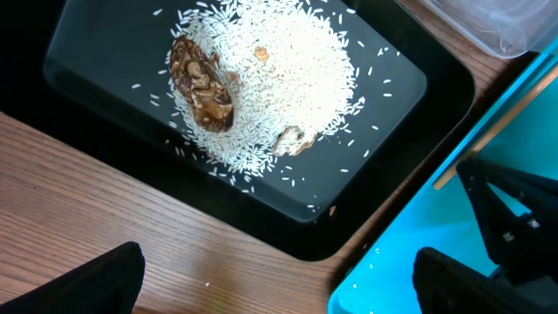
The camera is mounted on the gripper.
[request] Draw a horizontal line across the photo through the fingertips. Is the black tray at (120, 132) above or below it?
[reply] above
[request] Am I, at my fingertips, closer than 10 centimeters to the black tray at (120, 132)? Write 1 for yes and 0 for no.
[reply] 0
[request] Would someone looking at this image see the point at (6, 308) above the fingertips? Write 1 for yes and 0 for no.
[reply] 0
